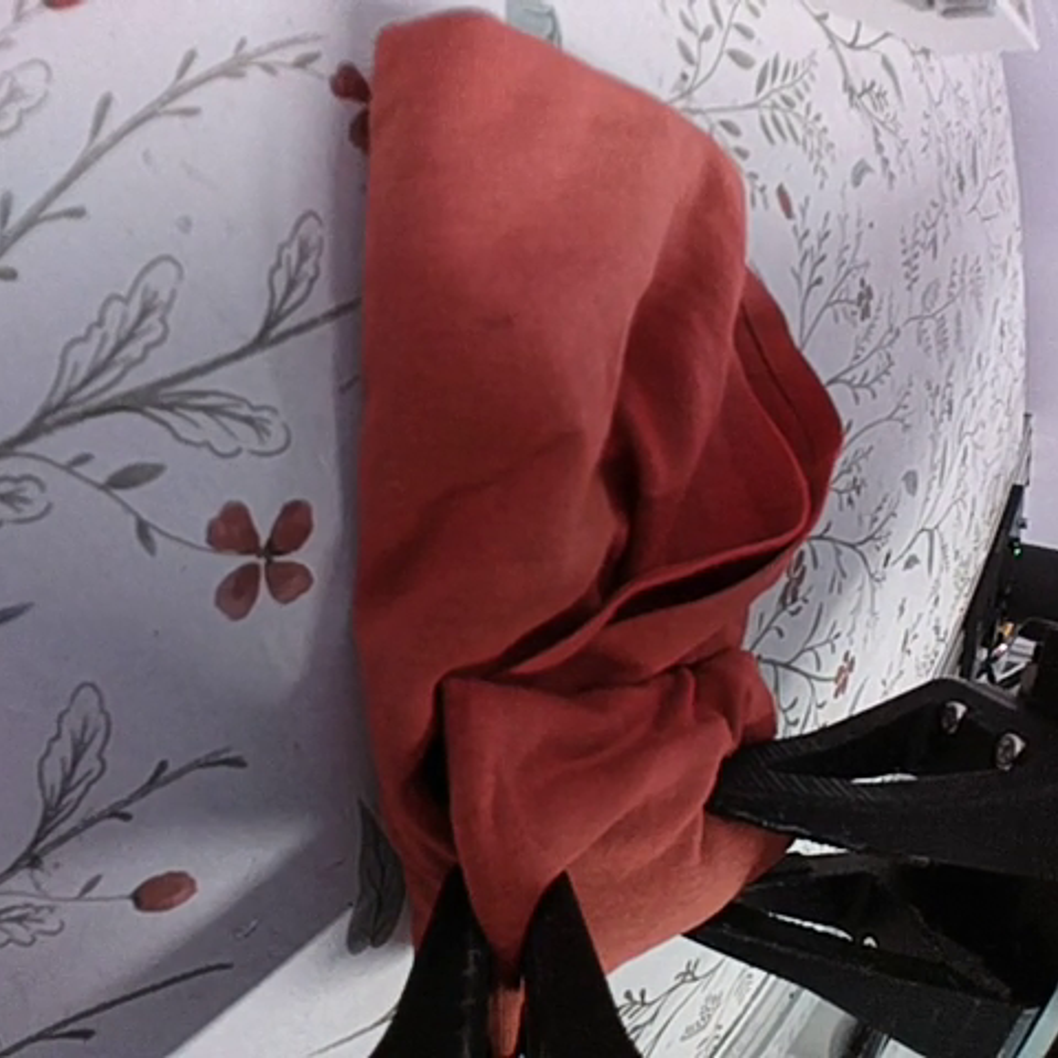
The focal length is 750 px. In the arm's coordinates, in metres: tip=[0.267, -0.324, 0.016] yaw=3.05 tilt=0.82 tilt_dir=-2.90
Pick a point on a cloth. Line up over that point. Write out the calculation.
Cloth: at (602, 435)
Where the gripper would land: (430, 849)
Error right in the picture ≈ 0.016 m
Error up in the picture ≈ 0.062 m
Picture right, in the arm's axes = (cos(yaw), sin(yaw)) = (cos(3.05), sin(3.05)) = (-0.996, 0.091)
Picture up, in the arm's axes = (-sin(yaw), cos(yaw)) = (-0.091, -0.996)
Move = error right * picture right + error up * picture up = 0.016 * (-0.996, 0.091) + 0.062 * (-0.091, -0.996) = (-0.022, -0.060) m
Target = tip + move = (0.267, -0.324) + (-0.022, -0.060) = (0.245, -0.384) m
Length of the move = sqrt((-0.022)^2 + (-0.060)^2) = 0.064 m
Lined up to begin with (within 0.02 m)? 0.064 >= 0.02, so no
